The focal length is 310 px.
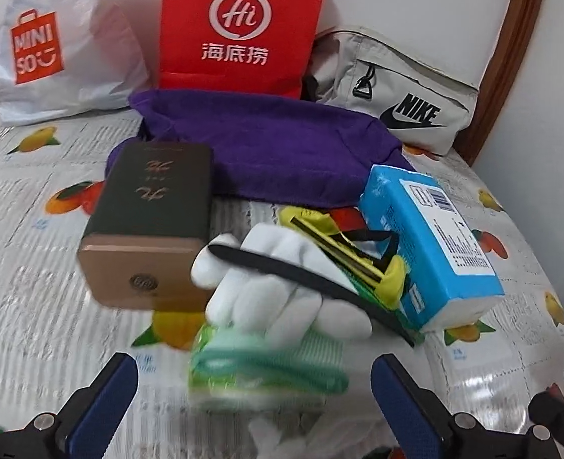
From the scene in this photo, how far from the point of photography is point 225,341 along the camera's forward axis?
0.418 ft

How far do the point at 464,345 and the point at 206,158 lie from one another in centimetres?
27.5

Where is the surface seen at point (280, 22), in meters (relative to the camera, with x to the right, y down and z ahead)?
(0.005, -0.306, 0.381)

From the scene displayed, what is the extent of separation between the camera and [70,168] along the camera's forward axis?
27.9cm

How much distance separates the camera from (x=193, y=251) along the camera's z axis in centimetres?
16.3

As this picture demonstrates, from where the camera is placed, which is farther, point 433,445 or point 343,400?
point 343,400

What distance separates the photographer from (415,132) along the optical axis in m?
0.51

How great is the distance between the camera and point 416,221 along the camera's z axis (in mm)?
244

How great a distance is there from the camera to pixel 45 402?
0.403ft

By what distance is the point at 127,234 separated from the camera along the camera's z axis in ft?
0.52

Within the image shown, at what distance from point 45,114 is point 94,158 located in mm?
167

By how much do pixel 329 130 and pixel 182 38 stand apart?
0.866ft

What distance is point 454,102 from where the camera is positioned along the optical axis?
1.627 feet

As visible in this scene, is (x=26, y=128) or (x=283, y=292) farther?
(x=26, y=128)

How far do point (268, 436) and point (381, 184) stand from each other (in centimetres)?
23.5

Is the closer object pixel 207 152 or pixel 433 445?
pixel 433 445

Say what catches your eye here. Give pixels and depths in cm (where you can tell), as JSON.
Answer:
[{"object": "green folded cloth pack", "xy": [261, 365], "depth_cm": 12.0}, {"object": "red paper bag", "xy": [241, 18], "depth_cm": 36.8}, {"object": "black strap", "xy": [301, 274], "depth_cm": 15.3}, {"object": "purple towel", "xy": [271, 149], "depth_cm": 37.3}, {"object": "white Miniso bag", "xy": [60, 33]}]

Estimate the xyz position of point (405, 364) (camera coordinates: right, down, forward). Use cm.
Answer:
(7.5, 7.7, 16.0)
